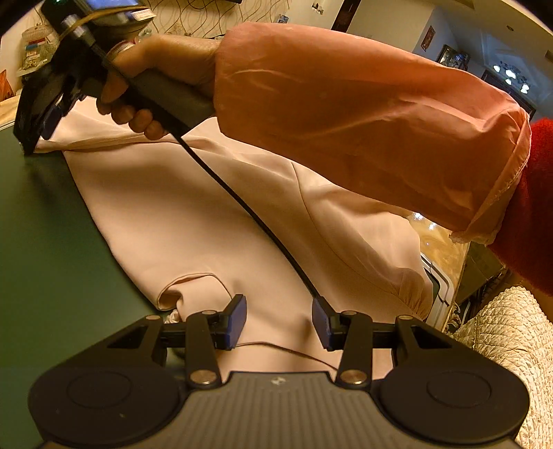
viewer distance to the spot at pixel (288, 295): 18 centimeters
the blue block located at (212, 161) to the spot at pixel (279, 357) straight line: No blue block in view
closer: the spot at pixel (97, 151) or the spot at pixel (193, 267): The spot at pixel (193, 267)
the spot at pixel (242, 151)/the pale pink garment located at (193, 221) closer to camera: The pale pink garment located at (193, 221)
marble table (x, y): Not in the image
